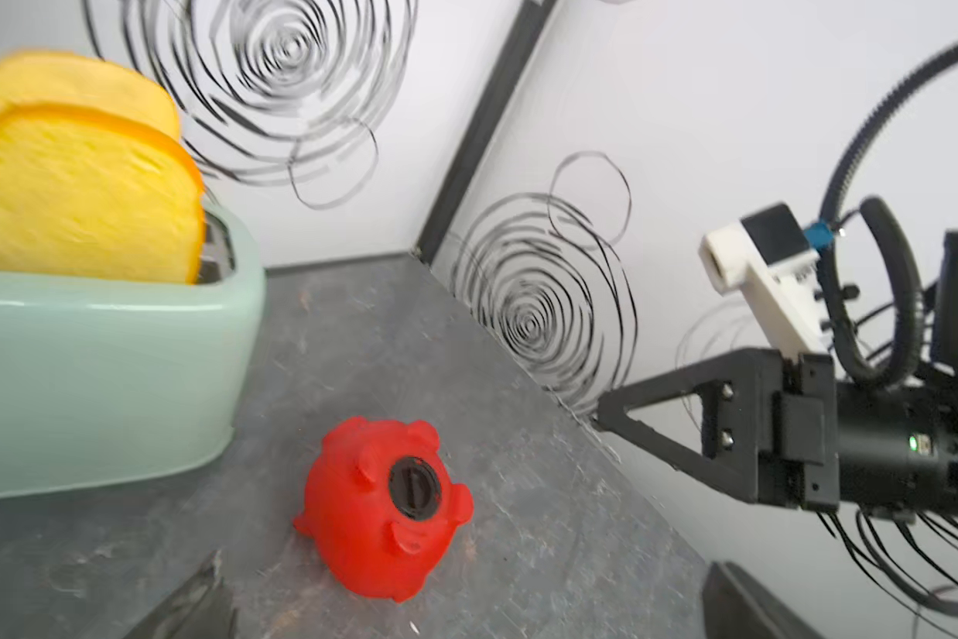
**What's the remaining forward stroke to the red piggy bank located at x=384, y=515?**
18.2 centimeters

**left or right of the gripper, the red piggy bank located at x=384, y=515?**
Left

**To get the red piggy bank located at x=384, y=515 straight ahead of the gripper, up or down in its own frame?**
Down

